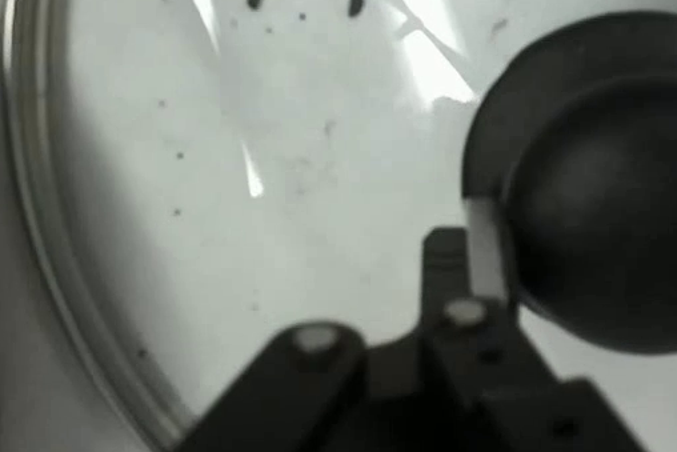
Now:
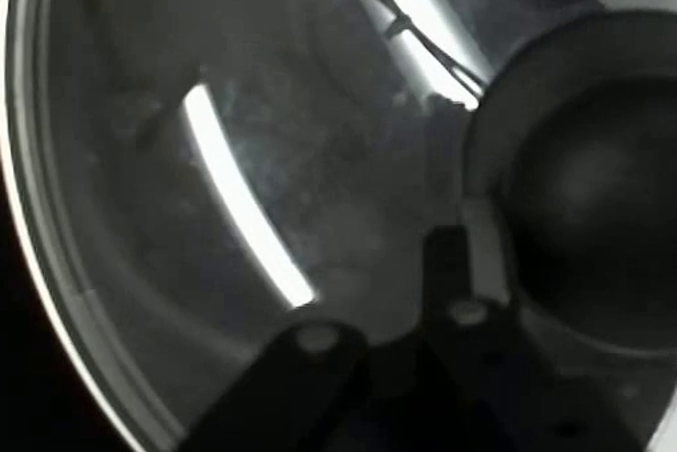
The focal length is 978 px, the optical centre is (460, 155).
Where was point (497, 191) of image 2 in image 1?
moved
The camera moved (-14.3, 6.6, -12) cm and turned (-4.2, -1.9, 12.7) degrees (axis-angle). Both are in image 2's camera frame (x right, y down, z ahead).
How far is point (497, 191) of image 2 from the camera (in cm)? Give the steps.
Match in image 1: it moved, so can't triangulate
Estimated depth ≈ 16.2 cm
